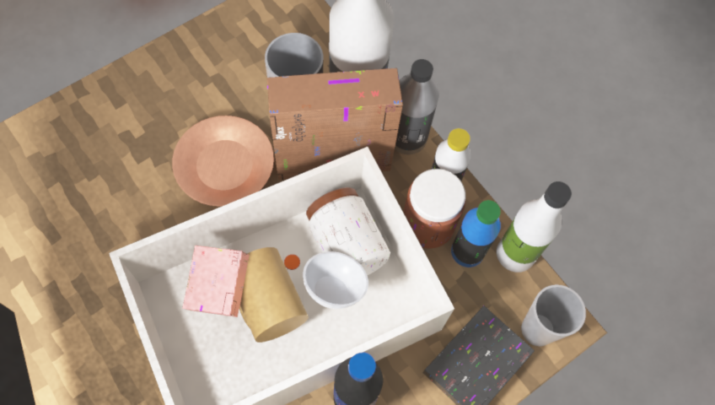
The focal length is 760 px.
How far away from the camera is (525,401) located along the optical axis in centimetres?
173.2

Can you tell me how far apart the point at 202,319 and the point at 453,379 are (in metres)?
0.37

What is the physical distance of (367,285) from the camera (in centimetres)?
101.2

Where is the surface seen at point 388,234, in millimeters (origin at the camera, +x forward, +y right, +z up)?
(1131, 46, -49)

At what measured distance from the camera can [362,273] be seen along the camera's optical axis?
1.03 metres

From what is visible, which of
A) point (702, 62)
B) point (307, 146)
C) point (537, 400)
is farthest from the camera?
point (702, 62)

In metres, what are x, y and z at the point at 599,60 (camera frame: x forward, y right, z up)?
(2.103, 0.672, 0.395)

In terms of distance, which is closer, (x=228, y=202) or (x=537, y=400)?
(x=228, y=202)

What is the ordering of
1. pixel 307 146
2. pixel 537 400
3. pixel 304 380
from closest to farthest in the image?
pixel 304 380
pixel 307 146
pixel 537 400

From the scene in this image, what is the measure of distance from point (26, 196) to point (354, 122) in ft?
1.72

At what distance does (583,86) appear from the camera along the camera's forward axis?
2068 mm

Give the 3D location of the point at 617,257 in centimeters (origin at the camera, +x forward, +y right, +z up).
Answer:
(187.7, 64.6, -13.7)

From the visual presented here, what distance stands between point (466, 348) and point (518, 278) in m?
0.14

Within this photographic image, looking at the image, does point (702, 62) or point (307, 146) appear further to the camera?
point (702, 62)

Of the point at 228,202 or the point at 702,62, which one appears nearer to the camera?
the point at 228,202

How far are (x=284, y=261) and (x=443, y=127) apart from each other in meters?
0.98

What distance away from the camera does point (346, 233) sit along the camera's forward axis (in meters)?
1.05

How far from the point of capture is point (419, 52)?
2089 mm

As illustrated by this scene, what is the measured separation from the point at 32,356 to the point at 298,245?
40.5 cm

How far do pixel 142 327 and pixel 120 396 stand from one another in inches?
5.77

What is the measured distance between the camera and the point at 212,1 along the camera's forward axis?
2.13 m

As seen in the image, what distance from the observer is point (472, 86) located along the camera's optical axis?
205.4 cm

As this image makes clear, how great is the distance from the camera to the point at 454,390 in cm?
104.3
